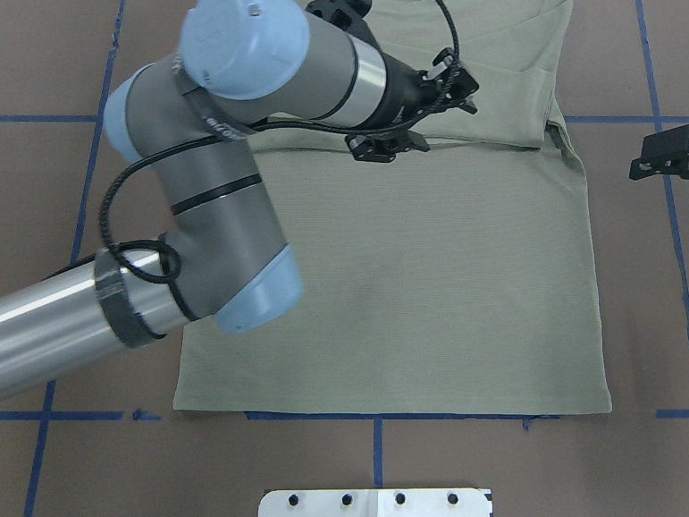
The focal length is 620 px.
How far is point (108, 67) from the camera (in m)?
0.927
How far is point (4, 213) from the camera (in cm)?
84.3
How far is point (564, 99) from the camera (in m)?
0.916
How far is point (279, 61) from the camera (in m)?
0.412
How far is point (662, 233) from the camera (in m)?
0.845
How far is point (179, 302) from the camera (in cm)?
47.2
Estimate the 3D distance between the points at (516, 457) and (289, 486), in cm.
26.7
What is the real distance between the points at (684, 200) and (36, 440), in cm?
87.8
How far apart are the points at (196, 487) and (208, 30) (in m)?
0.561
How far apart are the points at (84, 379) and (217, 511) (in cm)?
22.9
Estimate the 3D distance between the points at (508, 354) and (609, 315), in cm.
14.1
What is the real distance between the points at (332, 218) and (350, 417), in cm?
25.4
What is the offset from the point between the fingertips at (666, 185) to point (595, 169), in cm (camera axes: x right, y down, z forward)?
-1.2, -2.5, 20.1
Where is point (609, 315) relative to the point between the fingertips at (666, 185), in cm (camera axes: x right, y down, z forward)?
-2.0, 16.4, 12.3
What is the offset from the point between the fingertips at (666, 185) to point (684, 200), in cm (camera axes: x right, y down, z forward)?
10.5, 1.8, 18.3
